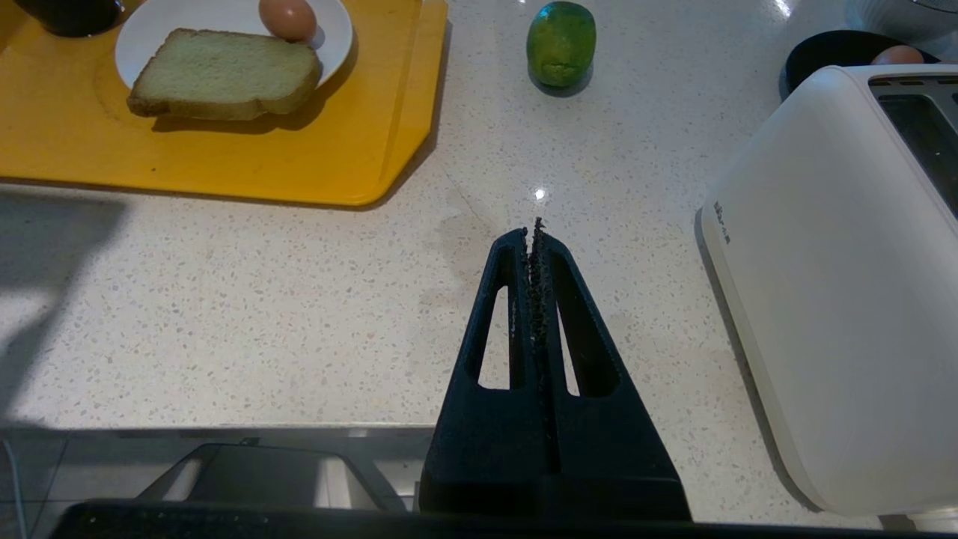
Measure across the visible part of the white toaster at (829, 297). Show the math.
Actual size ≈ 24.7 cm
Edges: (829, 65), (829, 510)
Apparent size = 510 - 65 = 445 px
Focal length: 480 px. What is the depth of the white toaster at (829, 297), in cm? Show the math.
Distance from the camera = focal length × actual size / apparent size = 480 × 24.7 / 445 = 26.6 cm
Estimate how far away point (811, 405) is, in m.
0.270
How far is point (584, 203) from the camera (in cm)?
39.9
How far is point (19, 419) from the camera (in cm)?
29.2
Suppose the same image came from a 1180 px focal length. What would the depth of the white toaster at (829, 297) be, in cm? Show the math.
Distance from the camera = focal length × actual size / apparent size = 1180 × 24.7 / 445 = 65.5 cm
